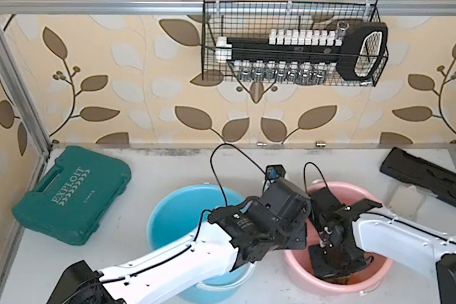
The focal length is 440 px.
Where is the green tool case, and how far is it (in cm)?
(71, 199), 104.4 cm
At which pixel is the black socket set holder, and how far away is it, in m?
(353, 51), 0.846 m
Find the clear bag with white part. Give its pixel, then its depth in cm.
(406, 200), 107.4 cm
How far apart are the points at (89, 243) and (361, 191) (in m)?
0.624
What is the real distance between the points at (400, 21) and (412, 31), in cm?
4.1
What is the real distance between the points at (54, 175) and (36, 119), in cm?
17.8
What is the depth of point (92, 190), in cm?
106.3
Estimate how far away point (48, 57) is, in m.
1.050
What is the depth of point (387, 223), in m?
0.652
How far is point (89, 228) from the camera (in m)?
1.019
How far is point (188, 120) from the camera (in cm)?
120.3
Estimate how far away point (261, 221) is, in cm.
64.9
